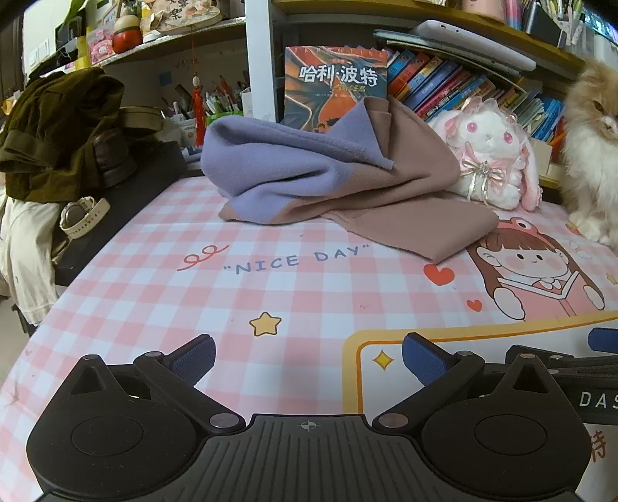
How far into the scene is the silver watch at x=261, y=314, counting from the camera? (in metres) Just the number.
not in frame
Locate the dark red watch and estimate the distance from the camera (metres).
no dark red watch in this image
Please give distance of the point at x=179, y=264 from the book at x=334, y=81. (in metres) Just the number.
0.347
How far away from the viewer does the pink checked desk mat at x=193, y=294 sit? (in metres) Just the number.
0.252
From the camera, how far is the point at x=257, y=294? (in metres) Just the number.
0.252
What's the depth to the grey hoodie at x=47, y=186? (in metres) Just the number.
no grey hoodie in view
